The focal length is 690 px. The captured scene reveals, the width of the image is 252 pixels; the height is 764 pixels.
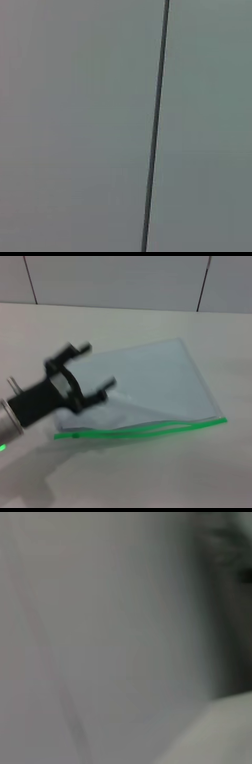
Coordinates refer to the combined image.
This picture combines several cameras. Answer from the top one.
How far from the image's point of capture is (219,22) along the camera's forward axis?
513 mm

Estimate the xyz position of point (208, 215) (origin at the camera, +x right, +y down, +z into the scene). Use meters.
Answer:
(0.054, 0.059, 0.456)

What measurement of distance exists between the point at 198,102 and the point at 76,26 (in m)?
0.124

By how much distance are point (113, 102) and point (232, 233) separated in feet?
0.437

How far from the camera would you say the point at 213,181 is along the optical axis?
46.5cm

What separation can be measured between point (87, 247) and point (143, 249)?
37 millimetres

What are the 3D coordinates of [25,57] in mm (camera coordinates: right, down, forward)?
(-76, -53, 553)

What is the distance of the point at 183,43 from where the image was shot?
20.30 inches

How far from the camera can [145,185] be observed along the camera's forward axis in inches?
18.90

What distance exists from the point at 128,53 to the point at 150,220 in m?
0.132

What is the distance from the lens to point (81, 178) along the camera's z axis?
1.628 ft

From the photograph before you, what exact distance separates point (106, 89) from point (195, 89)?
0.068 m

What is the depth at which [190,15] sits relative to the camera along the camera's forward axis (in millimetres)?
523

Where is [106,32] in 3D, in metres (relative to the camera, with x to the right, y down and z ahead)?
(-0.015, -0.072, 0.542)

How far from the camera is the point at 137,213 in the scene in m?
0.474

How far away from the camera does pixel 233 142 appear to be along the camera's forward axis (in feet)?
1.547

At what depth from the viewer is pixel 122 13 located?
0.546 metres

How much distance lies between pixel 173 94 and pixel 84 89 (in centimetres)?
6.9
